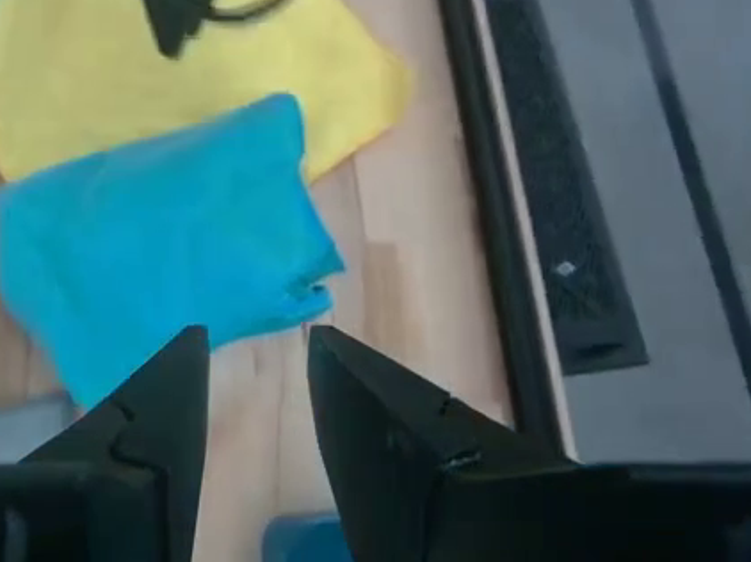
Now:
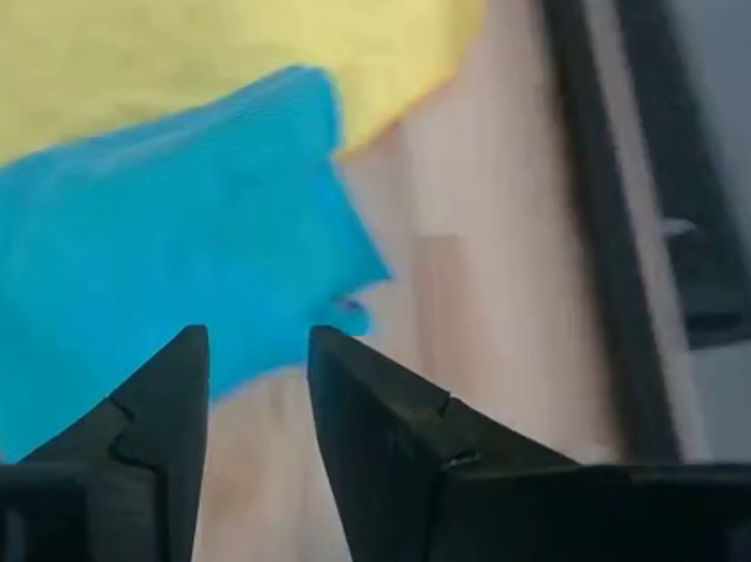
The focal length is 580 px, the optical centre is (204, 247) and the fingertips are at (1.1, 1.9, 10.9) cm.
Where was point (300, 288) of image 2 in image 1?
[279, 271]
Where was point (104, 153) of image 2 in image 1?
[129, 160]
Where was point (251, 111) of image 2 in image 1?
[242, 129]
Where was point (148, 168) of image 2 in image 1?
[167, 170]
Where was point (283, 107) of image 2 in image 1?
[266, 127]
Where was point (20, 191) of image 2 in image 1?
[65, 185]
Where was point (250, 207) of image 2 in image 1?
[242, 206]
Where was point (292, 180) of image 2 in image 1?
[274, 189]
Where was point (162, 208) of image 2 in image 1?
[177, 202]
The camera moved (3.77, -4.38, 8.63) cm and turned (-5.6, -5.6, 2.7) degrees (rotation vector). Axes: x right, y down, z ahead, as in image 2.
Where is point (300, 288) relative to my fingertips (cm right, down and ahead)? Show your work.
Same point in image 1: (279, 271)
Lens distortion: small
Corrected for the turn = (279, 271) rotated by (5.6, 5.6, -2.7) degrees = (337, 209)
Disparity in y = 209 − 288 = -79 px
Pixels from centre = 209 − 247 = -38 px
Depth = (focal length × move down − pixels from centre × move ahead) ÷ disparity = (580 × (-4.38) − (-38) × 8.63) ÷ (-79) = (-2540.4 − (-327.94)) ÷ (-79) = -2212.46 ÷ (-79) = 28.0 cm
Right of the camera = (x − centre x) × depth ÷ focal length = (300 − 204) × 28.0 ÷ 580 = 4.6 cm
Down from the camera = (y − centre y) × depth ÷ focal length = (288 − 247) × 28.0 ÷ 580 = 2.0 cm
Offset = (right, down, depth) − fingertips = (4.6, 2.0, 28.0) − (1.1, 1.9, 10.9) = (3.5, 0.1, 17.1) cm
Is that point where the fingertips would close? no
